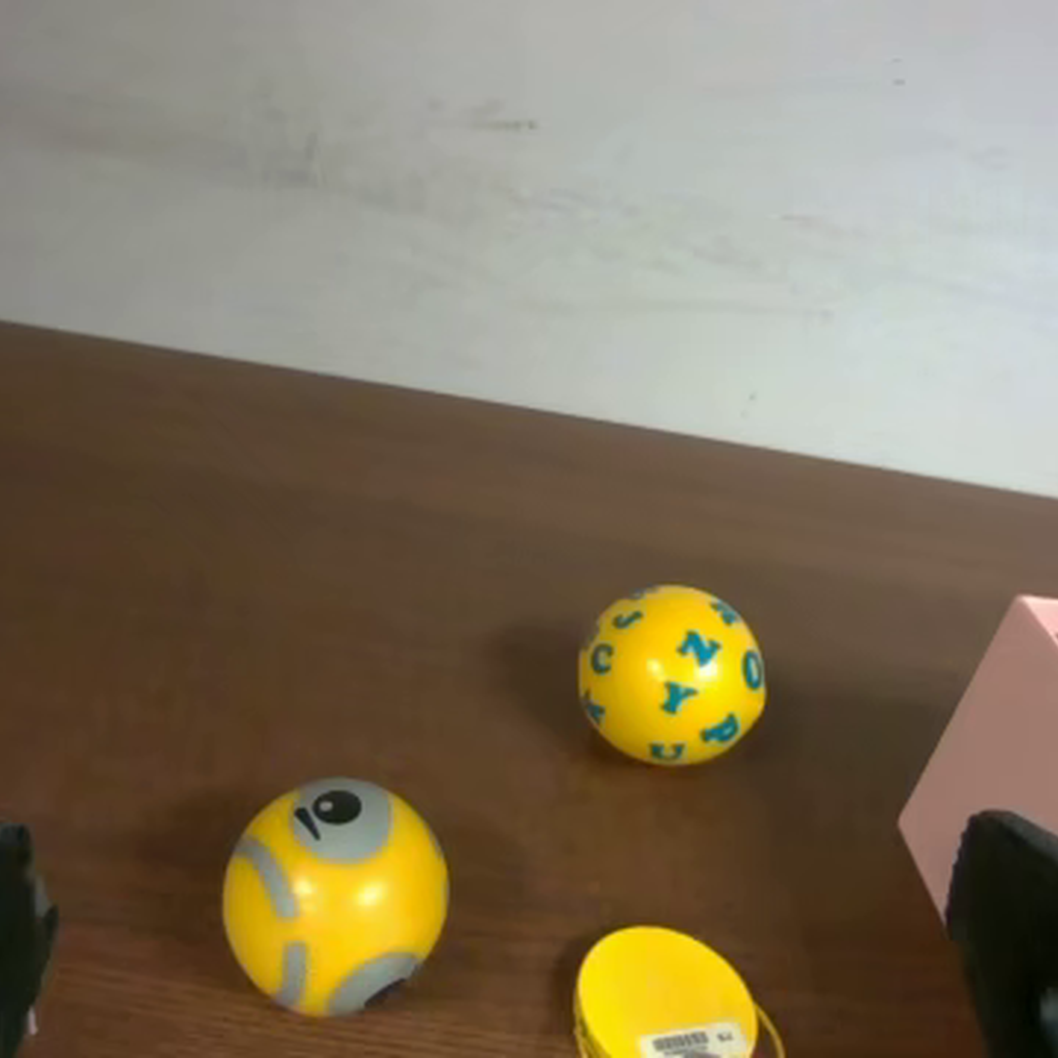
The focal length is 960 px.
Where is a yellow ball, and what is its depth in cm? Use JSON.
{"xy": [671, 671], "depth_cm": 31.9}
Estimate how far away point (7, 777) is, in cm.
30.4
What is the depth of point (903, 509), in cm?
58.0
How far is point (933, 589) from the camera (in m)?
0.502
